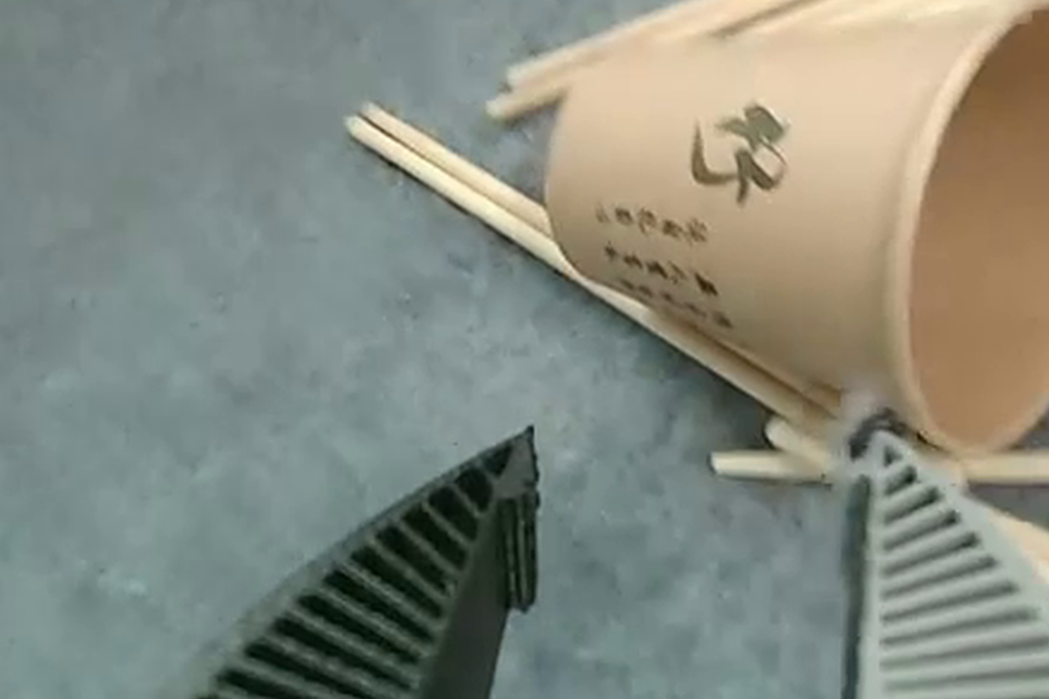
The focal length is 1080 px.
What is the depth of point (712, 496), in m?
0.229
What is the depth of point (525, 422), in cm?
25.7
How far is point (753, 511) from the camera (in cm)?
22.4
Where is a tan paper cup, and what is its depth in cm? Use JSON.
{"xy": [884, 207], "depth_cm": 14.5}
